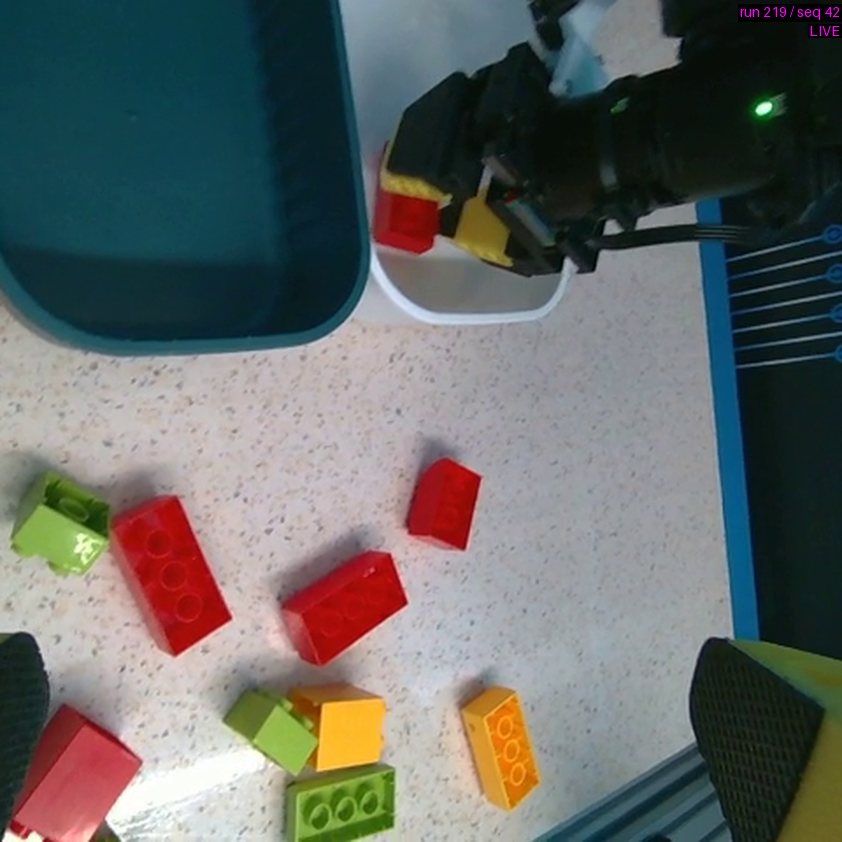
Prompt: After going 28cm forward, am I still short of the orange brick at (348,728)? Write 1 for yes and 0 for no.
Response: 0

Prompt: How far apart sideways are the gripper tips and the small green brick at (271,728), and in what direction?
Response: left: 4.3cm

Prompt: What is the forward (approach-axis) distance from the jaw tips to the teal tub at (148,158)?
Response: approx. 27.7cm

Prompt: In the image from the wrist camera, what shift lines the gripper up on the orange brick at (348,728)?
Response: left: 0.9cm, down: 21.5cm

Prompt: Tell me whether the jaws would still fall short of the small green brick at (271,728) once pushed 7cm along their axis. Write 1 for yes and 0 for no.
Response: 1

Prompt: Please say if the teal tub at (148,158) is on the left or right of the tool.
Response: left

